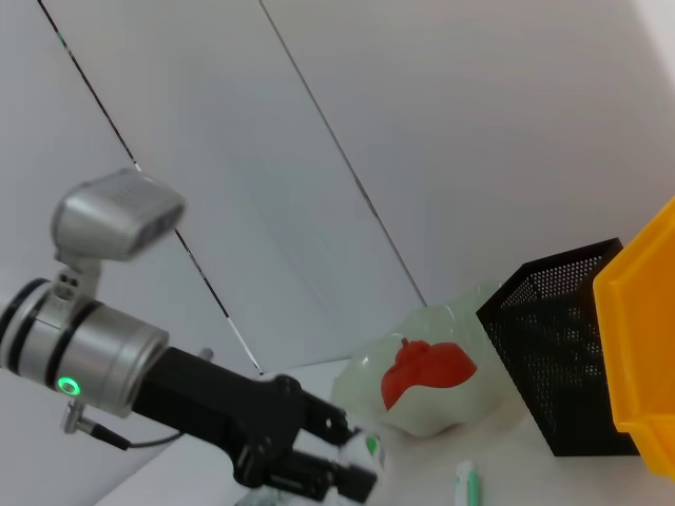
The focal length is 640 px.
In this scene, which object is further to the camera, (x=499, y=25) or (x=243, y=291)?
(x=243, y=291)

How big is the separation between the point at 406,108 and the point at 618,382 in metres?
0.38

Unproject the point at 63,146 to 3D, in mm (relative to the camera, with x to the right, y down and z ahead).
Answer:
(-402, -156, 923)

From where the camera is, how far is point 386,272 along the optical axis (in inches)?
29.08

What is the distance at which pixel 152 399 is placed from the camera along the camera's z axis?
0.38 m

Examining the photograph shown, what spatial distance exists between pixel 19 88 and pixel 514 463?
2.710 ft

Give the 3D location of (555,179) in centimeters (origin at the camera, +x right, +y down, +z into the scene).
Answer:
(17.9, -6.4, 54.7)

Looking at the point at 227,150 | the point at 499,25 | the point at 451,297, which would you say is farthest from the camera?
the point at 227,150

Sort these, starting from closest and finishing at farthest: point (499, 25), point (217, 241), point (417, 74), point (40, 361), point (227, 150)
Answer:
point (40, 361) < point (499, 25) < point (417, 74) < point (227, 150) < point (217, 241)

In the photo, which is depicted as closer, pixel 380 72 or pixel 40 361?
pixel 40 361

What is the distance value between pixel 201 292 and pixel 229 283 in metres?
0.06

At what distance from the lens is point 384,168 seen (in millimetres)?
669

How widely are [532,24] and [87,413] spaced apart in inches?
29.15

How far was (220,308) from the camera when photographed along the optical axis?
101.5 centimetres

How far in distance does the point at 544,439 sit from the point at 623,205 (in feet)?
0.69

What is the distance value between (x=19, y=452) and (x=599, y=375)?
29.47 inches

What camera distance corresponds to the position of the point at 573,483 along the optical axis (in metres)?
0.38

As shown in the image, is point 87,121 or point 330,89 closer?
point 330,89

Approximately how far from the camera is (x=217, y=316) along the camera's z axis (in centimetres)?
100.9

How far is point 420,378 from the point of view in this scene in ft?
1.73

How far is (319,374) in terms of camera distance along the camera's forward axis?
0.86m

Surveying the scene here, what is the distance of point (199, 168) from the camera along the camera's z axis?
2.912ft

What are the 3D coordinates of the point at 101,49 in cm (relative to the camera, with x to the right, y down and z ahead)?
(-34.2, -29.0, 90.7)
